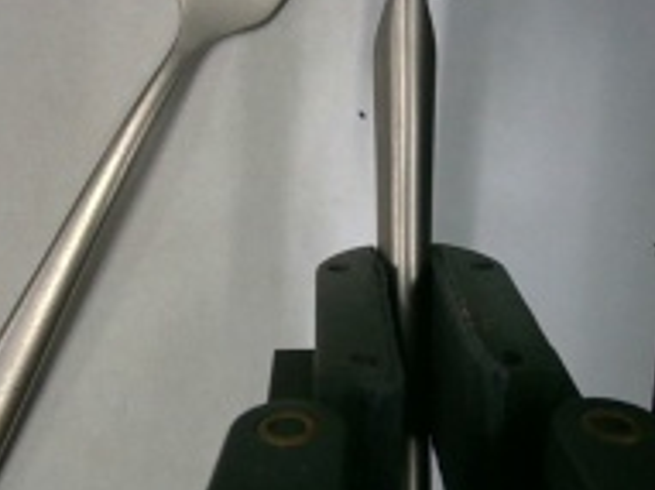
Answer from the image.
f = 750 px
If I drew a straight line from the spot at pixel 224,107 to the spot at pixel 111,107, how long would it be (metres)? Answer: 0.022 metres
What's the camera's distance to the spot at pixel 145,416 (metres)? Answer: 0.143 metres
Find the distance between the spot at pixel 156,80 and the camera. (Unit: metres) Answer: 0.149 metres
